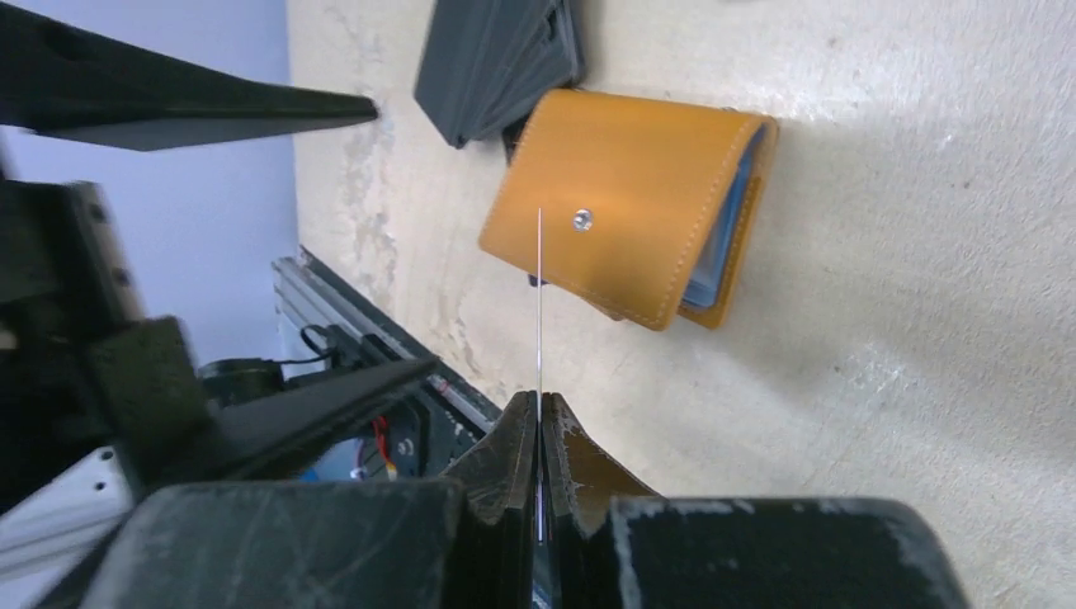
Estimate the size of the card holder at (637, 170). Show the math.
Actual span ≈ 7.5 cm
Edges: (595, 304), (654, 101)
Span in pixels = √((654 − 595)² + (304 − 101)²) = 211 px
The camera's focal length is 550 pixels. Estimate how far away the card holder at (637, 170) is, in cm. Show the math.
Distance = focal length × actual span / span in pixels = 550 × 7.5 / 211 = 19.5 cm
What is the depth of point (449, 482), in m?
0.035
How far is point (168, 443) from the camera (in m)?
0.160
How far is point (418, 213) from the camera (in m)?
0.381
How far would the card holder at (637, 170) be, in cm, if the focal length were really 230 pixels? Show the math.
Distance = focal length × actual span / span in pixels = 230 × 7.5 / 211 = 8.2 cm
